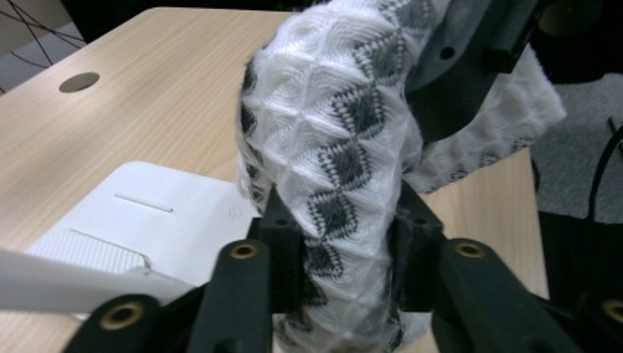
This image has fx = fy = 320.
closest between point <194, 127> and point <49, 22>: point <194, 127>
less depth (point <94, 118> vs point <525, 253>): point <525, 253>
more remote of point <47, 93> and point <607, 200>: point <607, 200>
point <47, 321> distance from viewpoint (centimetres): 20.0
